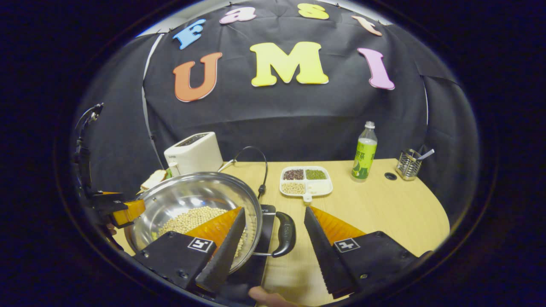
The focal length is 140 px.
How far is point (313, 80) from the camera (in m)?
0.517
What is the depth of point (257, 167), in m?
0.531
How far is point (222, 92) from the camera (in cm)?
54.8
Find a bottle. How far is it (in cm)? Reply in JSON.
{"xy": [367, 146], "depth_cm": 33.0}
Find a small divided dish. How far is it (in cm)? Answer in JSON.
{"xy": [317, 186], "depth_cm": 38.2}
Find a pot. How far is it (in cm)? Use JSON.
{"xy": [196, 190], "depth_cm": 26.1}
